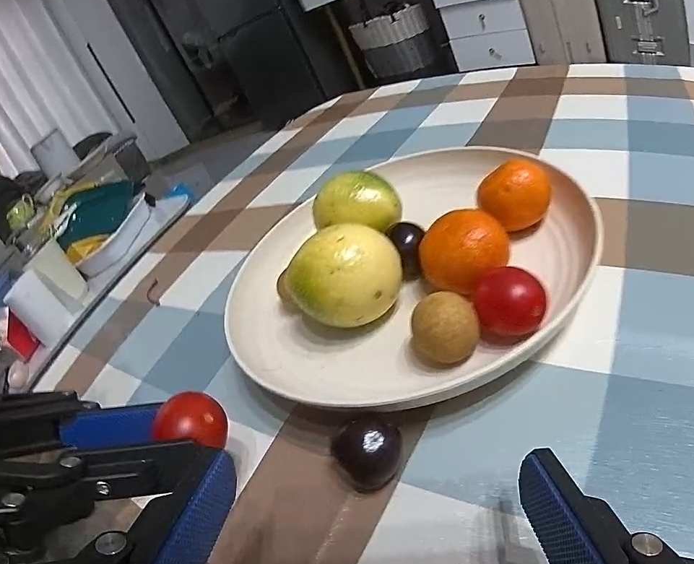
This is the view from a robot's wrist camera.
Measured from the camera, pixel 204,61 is 312.9cm away.
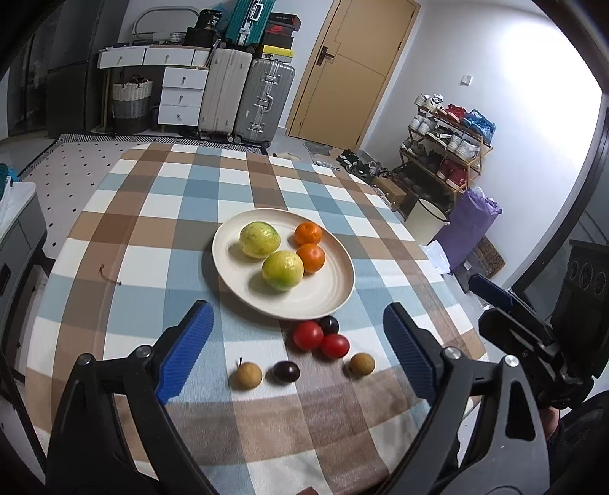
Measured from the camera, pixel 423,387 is 6.8cm away.
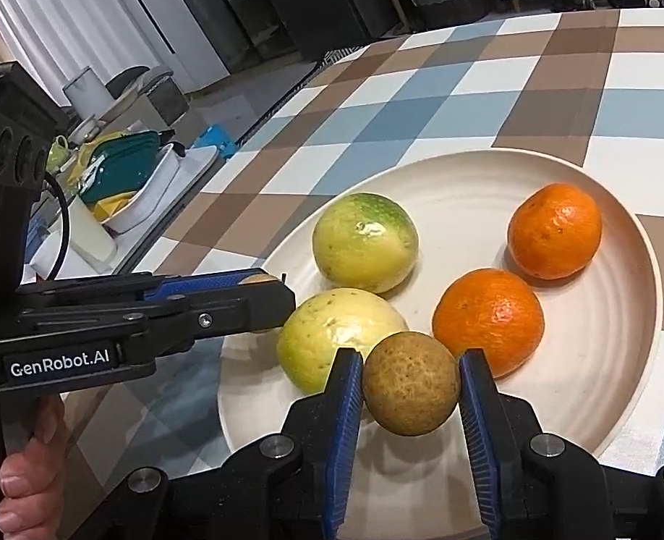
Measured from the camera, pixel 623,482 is 6.5cm away.
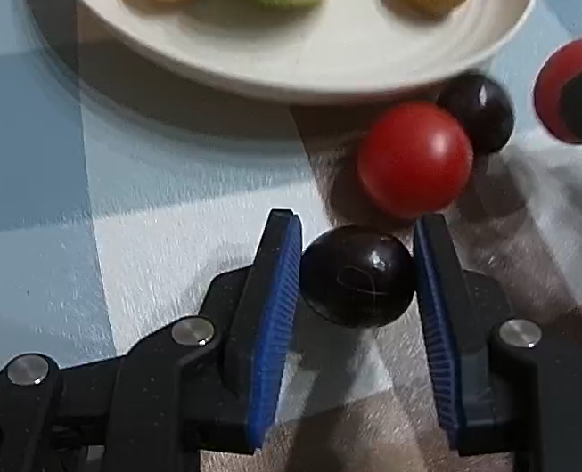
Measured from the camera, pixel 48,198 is 17.6cm away.
